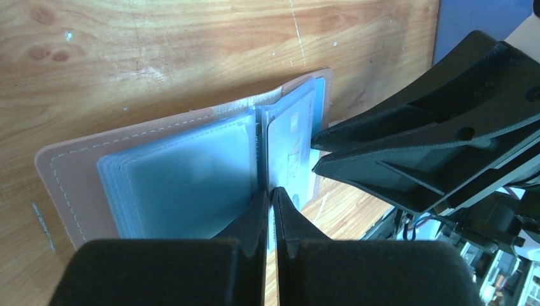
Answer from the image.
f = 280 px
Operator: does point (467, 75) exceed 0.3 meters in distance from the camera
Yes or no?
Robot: No
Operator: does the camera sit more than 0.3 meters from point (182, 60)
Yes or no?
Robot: No
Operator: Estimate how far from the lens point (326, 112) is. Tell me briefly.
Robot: The distance from the camera to point (326, 112) is 0.191 meters.
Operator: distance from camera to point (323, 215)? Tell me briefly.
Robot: The depth of point (323, 215) is 0.258 meters.
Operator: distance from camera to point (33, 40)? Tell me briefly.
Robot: From the viewpoint of this photo, point (33, 40) is 0.080 meters away.
